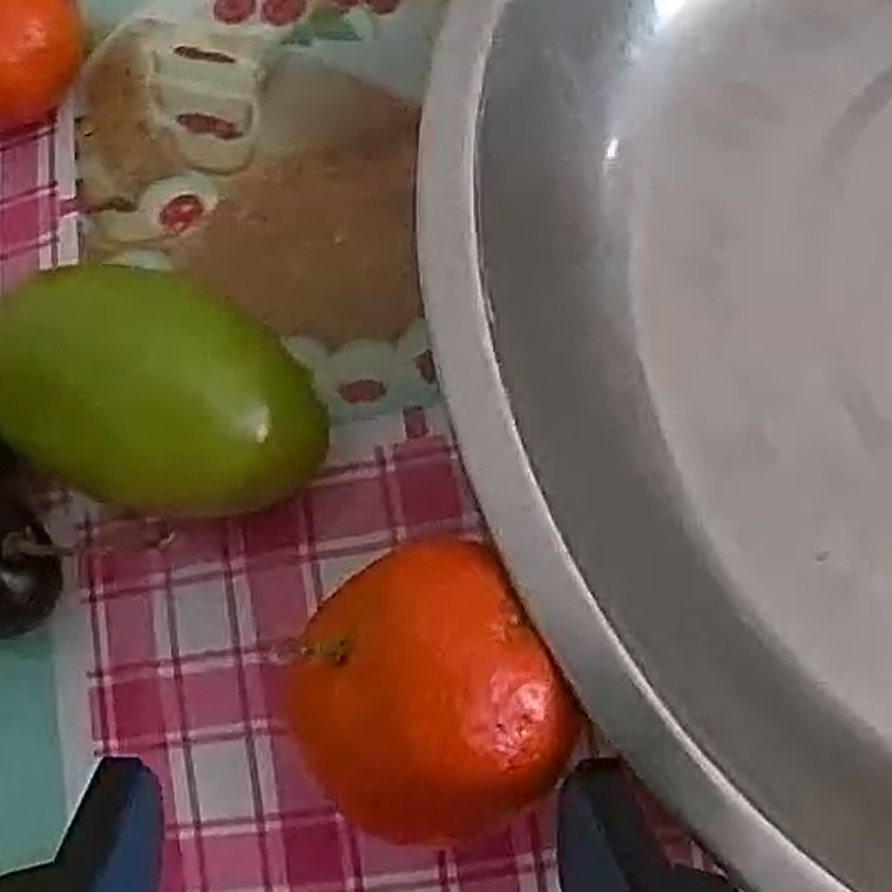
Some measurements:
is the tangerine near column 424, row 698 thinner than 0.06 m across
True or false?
True
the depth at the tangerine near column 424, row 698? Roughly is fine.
About 5 in
